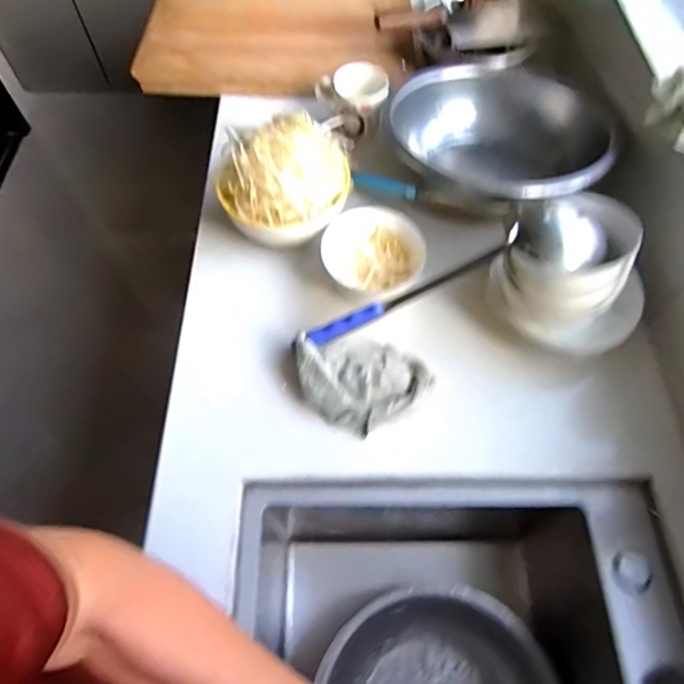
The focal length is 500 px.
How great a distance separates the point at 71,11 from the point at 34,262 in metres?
0.838

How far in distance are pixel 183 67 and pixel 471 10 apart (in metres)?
0.526

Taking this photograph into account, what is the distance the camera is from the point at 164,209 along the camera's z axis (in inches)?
75.55

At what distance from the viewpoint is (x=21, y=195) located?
192.3cm

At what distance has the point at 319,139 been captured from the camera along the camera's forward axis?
0.611 metres

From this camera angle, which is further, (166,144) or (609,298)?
(166,144)

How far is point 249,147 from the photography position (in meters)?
0.605

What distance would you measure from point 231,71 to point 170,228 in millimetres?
1157

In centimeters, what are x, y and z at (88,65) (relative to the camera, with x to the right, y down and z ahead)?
(-91.8, -100.0, 180.9)

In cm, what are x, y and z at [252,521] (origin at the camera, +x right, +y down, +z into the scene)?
(-9.8, 19.6, 54.4)

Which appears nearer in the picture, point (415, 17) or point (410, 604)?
point (410, 604)

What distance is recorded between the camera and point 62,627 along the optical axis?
9.67 inches

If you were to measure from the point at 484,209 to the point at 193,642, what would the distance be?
1.727ft

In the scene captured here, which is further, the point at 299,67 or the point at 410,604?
the point at 299,67

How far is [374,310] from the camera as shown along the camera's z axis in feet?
1.865

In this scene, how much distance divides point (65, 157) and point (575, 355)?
2.067 meters

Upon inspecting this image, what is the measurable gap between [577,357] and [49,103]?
211.5 centimetres

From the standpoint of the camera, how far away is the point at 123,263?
6.150 ft

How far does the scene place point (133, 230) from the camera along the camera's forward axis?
6.171 feet

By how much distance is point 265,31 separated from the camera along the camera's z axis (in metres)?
0.903

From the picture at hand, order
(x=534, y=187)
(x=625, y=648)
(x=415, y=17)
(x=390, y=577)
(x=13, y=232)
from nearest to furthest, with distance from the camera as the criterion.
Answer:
(x=625, y=648)
(x=534, y=187)
(x=390, y=577)
(x=415, y=17)
(x=13, y=232)

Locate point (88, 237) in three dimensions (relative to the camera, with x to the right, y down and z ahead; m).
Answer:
(-0.961, -0.398, 1.892)

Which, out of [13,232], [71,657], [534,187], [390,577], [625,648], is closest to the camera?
[71,657]
